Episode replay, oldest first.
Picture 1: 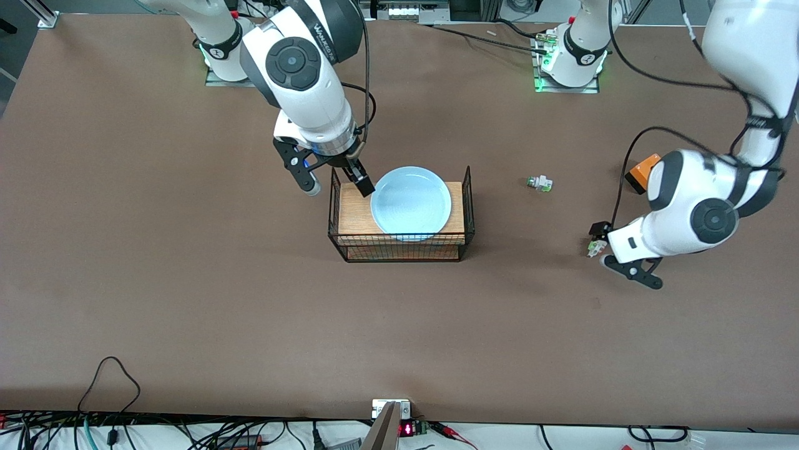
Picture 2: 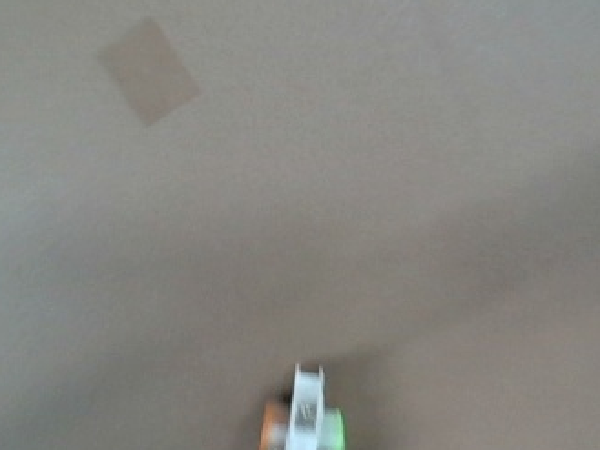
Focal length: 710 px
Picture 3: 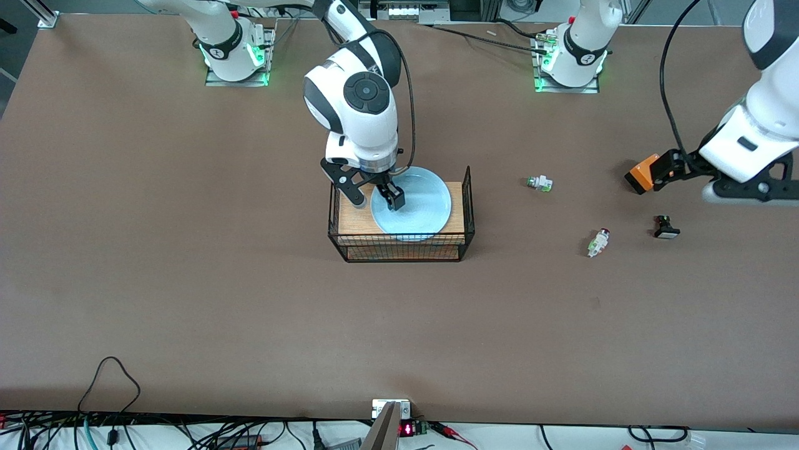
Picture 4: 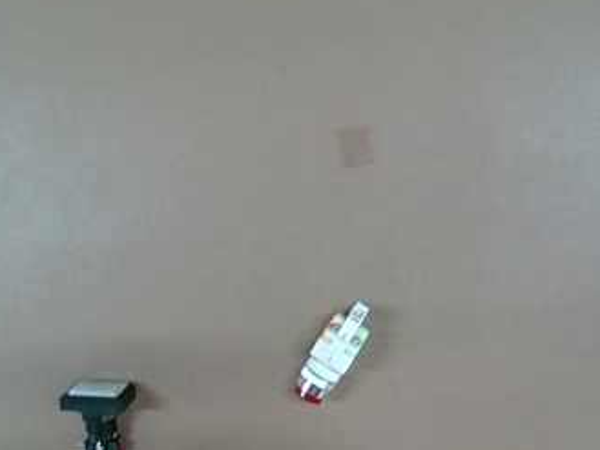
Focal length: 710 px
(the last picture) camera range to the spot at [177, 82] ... 57 cm
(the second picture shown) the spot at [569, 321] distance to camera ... 27 cm
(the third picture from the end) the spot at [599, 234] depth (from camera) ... 26 cm
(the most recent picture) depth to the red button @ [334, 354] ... 52 cm
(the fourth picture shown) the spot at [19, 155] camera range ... 59 cm
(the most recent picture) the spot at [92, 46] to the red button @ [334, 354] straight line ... 31 cm
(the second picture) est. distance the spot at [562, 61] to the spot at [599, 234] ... 6 cm
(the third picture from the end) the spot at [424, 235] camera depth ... 26 cm
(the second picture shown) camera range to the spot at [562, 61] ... 25 cm
